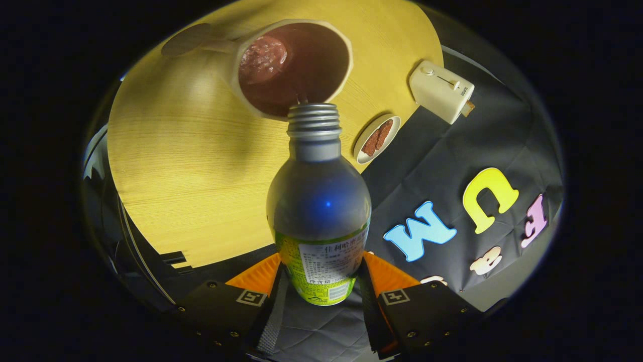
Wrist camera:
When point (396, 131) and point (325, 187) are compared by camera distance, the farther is point (396, 131).
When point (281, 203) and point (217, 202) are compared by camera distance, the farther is point (217, 202).
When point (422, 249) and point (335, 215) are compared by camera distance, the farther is point (422, 249).
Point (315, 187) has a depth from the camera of 0.08 m.
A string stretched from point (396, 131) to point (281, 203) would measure 0.58 m.
